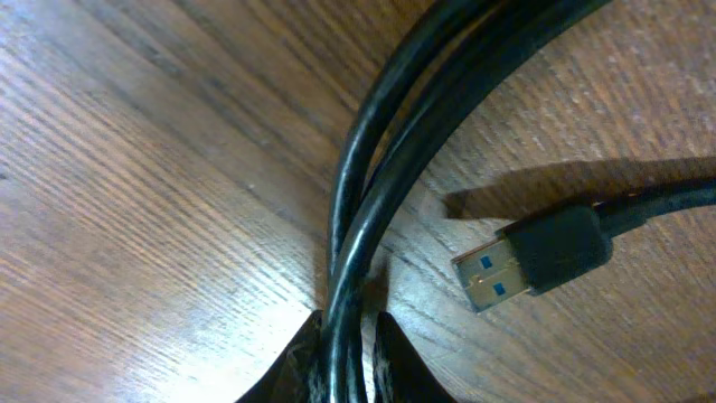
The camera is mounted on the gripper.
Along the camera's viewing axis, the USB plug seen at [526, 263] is 8.5 cm out.
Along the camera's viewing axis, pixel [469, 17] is 6.3 cm out.
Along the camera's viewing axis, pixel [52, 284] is 9.2 cm out.
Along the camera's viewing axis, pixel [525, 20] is 6.2 cm out.
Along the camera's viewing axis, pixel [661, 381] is 11.8 cm out.
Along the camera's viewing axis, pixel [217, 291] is 9.4 cm out.
